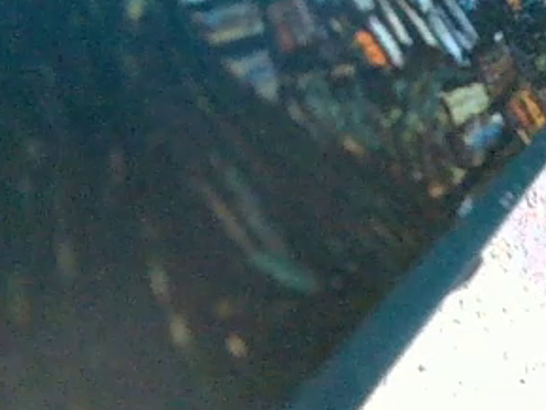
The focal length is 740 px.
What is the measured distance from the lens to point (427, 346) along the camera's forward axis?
0.584ft

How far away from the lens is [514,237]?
24.1 cm

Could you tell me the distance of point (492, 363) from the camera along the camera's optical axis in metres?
0.196

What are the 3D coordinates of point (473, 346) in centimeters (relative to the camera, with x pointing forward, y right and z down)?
(19.2, 5.1, 3.6)

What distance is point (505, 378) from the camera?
0.197 meters

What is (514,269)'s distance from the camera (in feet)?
0.755

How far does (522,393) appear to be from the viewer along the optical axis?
200 millimetres

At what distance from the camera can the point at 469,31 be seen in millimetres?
63

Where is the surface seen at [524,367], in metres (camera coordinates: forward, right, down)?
(0.208, 0.069, 0.045)

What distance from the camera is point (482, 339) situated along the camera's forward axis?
0.651 ft

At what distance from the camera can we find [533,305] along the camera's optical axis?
0.229 meters
